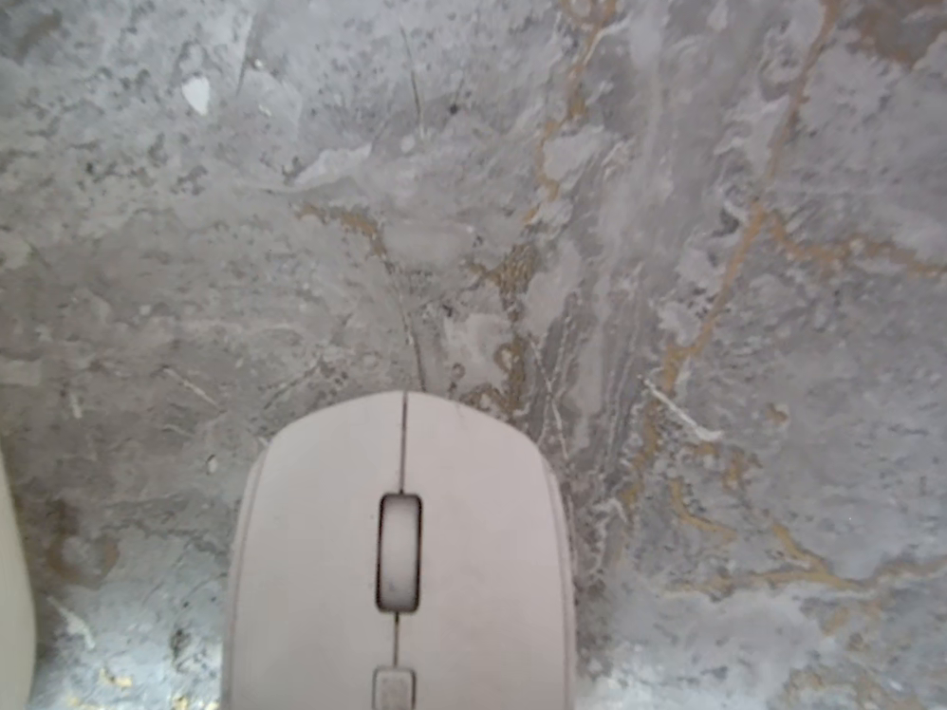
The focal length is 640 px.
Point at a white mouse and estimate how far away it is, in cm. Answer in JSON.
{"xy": [399, 642], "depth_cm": 10.0}
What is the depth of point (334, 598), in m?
0.102
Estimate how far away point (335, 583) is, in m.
0.102
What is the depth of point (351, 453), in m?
0.106
